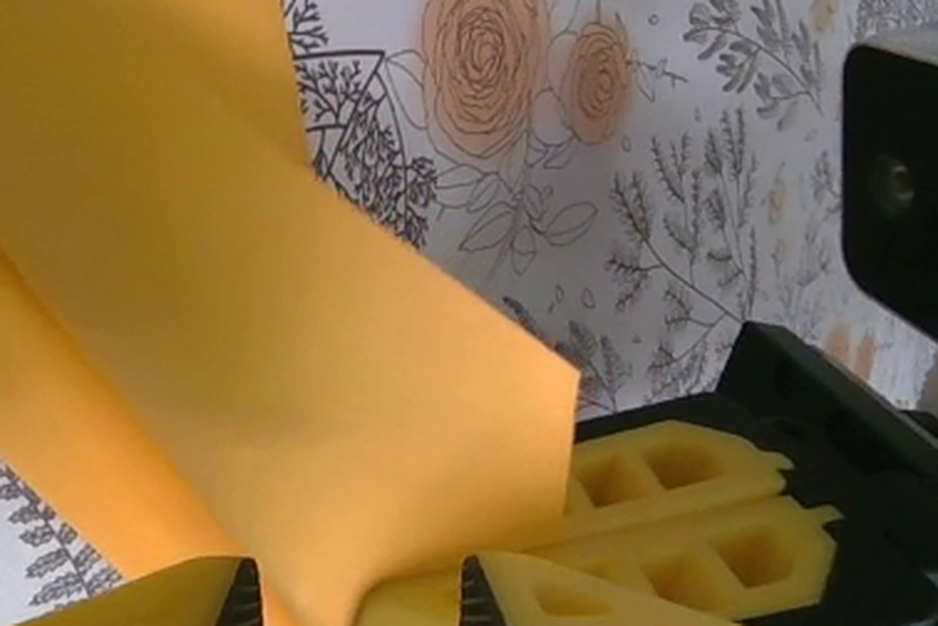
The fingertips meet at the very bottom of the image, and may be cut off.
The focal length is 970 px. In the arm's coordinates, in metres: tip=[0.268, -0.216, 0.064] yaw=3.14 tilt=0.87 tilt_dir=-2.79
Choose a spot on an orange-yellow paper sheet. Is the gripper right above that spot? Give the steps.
Orange-yellow paper sheet: at (18, 140)
Going straight down, the gripper lands at: (105, 475)
Offset right in the image ≈ -0.011 m
Offset up in the image ≈ 0.044 m
Image right, in the arm's axes = (cos(yaw), sin(yaw)) = (cos(3.14), sin(3.14)) = (-1.000, 0.002)
Image up, in the arm's axes = (-sin(yaw), cos(yaw)) = (-0.002, -1.000)
Move = offset right × image right + offset up × image up = -0.011 × (-1.000, 0.002) + 0.044 × (-0.002, -1.000) = (0.011, -0.044) m
Target = tip + move = (0.268, -0.216) + (0.011, -0.044) = (0.279, -0.260) m
Length of the move = √(0.011² + (-0.044)²) = 0.045 m
Lined up (within 0.02 m)? 0.045 ≥ 0.02, so no
